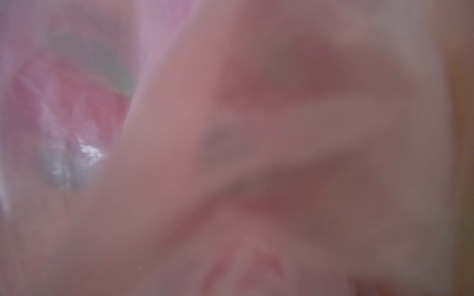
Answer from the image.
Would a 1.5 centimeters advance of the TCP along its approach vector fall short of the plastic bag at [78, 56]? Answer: Yes.
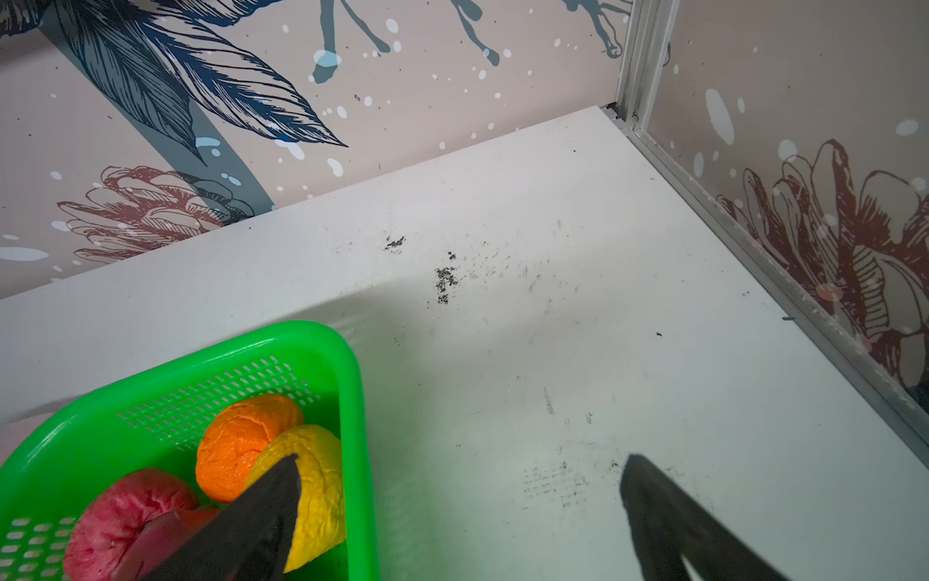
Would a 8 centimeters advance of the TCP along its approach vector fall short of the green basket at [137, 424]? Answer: Yes.
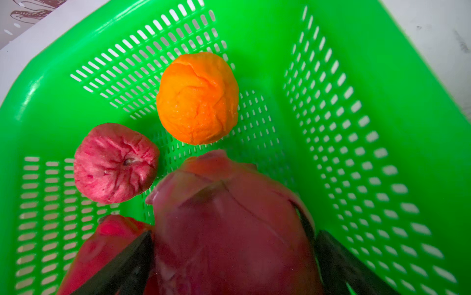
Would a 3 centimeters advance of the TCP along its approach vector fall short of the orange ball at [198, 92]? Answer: Yes.
